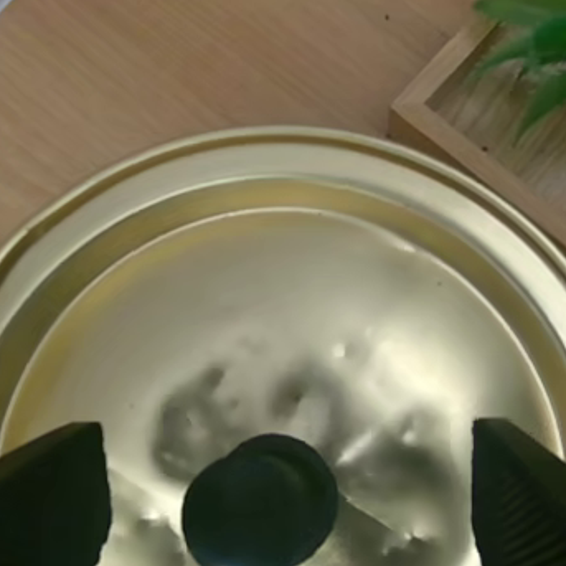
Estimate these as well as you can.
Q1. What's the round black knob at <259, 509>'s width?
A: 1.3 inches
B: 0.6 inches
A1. A

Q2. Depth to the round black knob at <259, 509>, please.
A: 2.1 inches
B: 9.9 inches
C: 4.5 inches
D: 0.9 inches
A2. C

